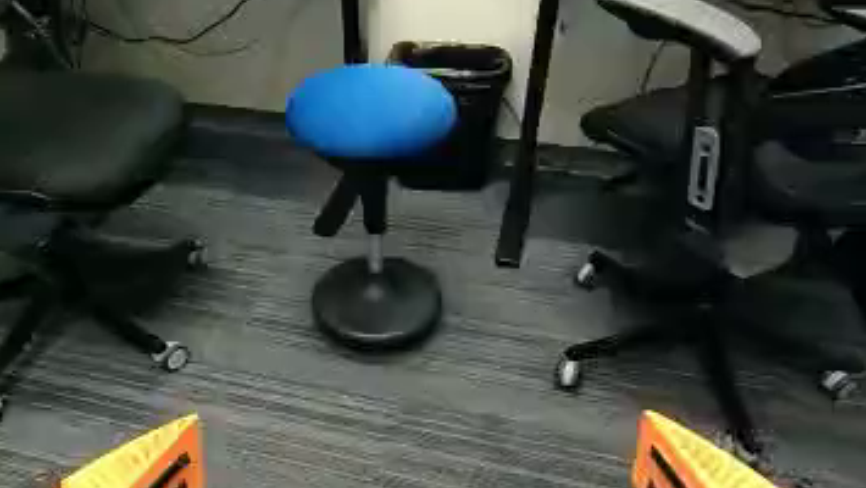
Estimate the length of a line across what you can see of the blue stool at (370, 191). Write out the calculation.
Actual size ≈ 60.7 cm
Opposite edges: (370, 64), (370, 350)
Size in pixels = 350 − 64 = 286 px
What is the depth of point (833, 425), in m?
1.239
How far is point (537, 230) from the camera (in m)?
1.787
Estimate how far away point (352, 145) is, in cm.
100.9
